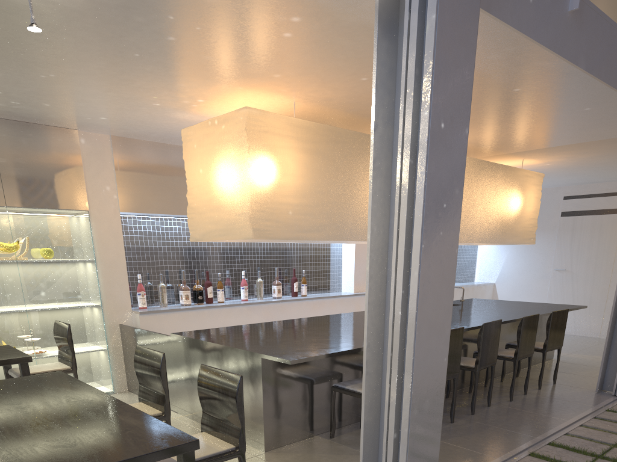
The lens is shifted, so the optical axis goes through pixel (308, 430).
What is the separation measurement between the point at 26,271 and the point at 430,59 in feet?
6.41

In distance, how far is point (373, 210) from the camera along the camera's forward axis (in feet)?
3.84

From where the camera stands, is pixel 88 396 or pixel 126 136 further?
pixel 126 136

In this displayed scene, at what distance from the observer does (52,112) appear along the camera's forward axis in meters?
1.95

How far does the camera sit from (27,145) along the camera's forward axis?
2.11 metres

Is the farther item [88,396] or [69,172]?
[69,172]

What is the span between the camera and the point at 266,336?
6.83ft

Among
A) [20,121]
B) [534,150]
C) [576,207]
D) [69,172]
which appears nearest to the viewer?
[20,121]

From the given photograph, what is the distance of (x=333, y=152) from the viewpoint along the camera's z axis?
76.9 inches

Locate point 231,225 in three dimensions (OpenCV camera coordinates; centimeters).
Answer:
(-29, -77, 187)

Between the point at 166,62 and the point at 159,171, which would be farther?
the point at 159,171

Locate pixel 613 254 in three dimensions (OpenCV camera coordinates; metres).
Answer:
(2.49, -1.44, 4.06)

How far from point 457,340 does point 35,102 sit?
1822 millimetres

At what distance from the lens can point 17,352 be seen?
203 cm

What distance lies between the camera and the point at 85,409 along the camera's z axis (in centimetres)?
128

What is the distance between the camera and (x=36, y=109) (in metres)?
1.90

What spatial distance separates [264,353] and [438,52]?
982mm

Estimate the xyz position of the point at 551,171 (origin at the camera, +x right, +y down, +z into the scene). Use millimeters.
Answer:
(1685, -1793, 3437)

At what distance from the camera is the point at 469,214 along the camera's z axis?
8.78 feet

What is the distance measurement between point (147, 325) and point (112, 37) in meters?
1.43

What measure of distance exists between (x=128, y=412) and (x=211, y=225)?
1029 millimetres

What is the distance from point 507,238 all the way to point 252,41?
2.17 metres

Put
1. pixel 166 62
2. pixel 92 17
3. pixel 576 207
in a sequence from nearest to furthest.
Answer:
pixel 92 17, pixel 166 62, pixel 576 207
